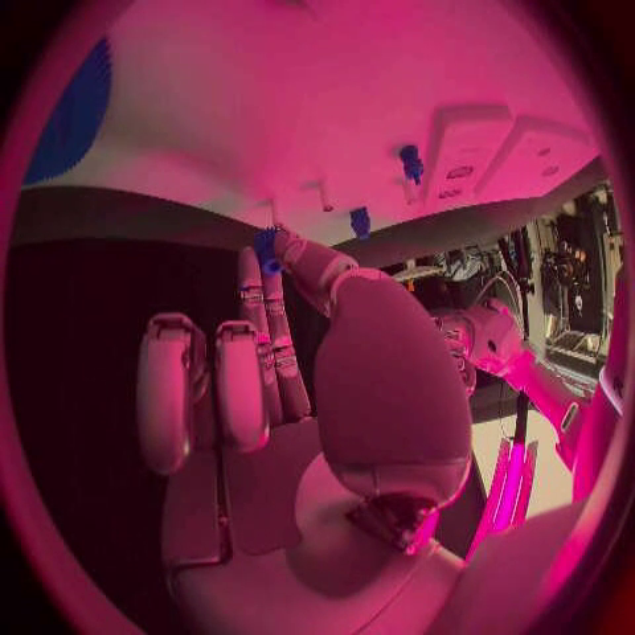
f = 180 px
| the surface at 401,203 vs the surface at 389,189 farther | The surface at 401,203 |
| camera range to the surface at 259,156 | 9 cm |
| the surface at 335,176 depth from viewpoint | 12 cm |
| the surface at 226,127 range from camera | 6 cm |
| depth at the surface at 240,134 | 7 cm |
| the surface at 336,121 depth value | 7 cm |
